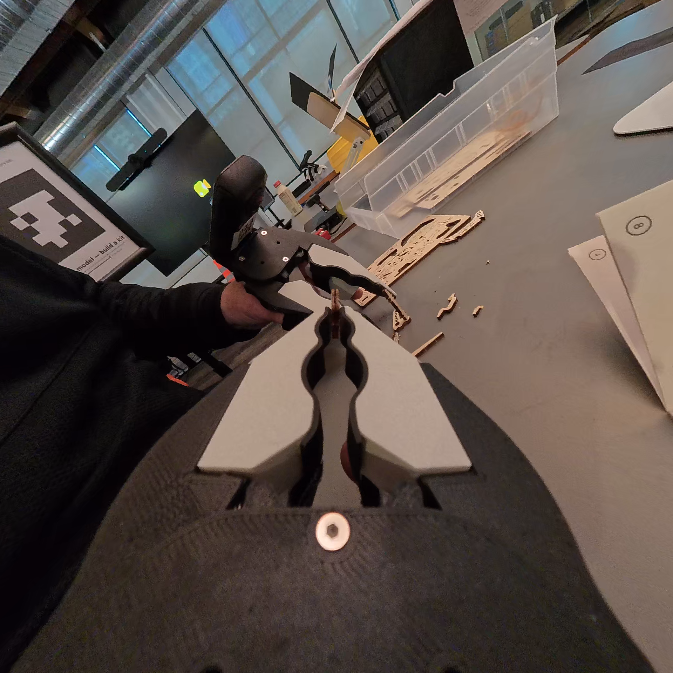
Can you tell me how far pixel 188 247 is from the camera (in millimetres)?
3587

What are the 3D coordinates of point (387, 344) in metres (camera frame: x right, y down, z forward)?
(0.019, 0.003, 0.105)

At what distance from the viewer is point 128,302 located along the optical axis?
36.1cm

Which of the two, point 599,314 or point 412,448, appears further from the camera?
point 599,314

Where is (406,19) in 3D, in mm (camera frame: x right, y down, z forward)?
(128, -577, 513)

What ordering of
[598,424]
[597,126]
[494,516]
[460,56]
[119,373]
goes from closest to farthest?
[494,516]
[598,424]
[119,373]
[597,126]
[460,56]

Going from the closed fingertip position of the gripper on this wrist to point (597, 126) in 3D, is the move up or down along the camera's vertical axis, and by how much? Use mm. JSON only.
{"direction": "up", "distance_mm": 212}

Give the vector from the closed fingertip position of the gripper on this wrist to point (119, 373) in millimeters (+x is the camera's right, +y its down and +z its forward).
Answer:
(-192, 48, 96)

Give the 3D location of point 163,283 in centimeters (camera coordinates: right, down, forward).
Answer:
(-295.7, -91.0, 483.7)

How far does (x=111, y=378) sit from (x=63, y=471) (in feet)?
0.26

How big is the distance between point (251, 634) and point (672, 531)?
0.462ft

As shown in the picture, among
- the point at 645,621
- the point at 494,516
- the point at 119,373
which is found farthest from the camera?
the point at 119,373

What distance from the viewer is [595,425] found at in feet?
0.42

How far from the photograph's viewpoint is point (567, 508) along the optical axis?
11.6 cm

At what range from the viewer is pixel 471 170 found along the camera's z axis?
16.33 inches

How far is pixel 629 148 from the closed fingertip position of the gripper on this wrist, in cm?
31.4

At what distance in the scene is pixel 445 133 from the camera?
0.36 meters

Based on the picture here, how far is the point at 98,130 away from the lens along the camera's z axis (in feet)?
12.96

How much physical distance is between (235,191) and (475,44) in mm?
5807

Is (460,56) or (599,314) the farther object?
(460,56)

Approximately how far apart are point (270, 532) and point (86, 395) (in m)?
0.24

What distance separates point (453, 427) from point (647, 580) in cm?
9.3

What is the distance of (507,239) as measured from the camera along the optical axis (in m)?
0.27

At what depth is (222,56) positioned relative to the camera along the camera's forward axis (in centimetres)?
383.7

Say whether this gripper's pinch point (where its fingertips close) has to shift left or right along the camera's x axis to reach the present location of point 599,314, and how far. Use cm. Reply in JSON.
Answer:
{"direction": "right", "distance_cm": 15.1}

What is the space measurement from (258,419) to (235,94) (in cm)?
548.0

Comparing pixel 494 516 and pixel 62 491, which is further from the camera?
pixel 62 491
